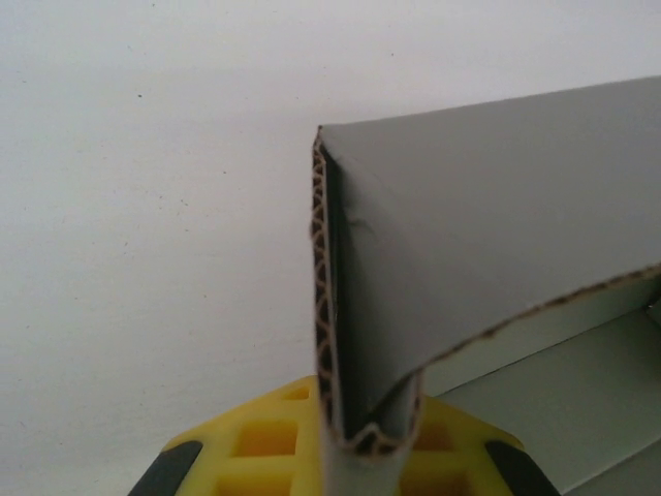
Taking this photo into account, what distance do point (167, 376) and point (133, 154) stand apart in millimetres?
112

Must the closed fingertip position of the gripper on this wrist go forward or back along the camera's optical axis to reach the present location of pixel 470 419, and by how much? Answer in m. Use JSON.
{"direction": "back", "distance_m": 0.023}

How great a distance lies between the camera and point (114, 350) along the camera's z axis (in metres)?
0.165

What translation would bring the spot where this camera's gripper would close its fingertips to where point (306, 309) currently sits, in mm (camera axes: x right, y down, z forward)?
(-12, -6, 98)

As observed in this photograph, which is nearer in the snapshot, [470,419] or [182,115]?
[470,419]

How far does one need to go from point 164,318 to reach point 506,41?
32.1 cm

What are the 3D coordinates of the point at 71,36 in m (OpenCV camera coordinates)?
(-0.144, -0.119, 0.226)

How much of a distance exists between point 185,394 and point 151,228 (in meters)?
0.077

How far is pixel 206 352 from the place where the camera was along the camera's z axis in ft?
0.566

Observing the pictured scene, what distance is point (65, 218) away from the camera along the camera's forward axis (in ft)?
0.600

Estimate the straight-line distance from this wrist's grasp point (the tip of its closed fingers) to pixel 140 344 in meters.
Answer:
0.110

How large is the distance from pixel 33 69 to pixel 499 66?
0.302 metres

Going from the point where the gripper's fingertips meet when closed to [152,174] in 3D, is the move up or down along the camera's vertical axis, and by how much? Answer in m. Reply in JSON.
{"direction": "up", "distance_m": 0.072}

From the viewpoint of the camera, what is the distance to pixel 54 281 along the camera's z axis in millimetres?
171

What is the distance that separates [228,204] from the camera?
20.4cm

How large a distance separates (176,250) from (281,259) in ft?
0.162

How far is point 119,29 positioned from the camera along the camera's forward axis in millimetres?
236

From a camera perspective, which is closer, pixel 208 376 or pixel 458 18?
pixel 208 376

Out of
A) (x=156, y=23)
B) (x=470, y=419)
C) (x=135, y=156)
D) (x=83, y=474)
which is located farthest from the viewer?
(x=156, y=23)

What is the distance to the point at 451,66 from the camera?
0.290 metres

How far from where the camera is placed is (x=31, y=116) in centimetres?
20.0

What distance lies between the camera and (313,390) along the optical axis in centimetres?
8.1

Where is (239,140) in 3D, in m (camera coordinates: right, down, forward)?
(-0.048, -0.059, 0.222)

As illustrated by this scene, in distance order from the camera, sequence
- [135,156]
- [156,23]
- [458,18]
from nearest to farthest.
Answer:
[135,156]
[156,23]
[458,18]

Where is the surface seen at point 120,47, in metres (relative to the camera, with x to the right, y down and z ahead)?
(-0.119, -0.115, 0.230)

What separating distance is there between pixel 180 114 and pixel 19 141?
0.076m

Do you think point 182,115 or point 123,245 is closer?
point 123,245
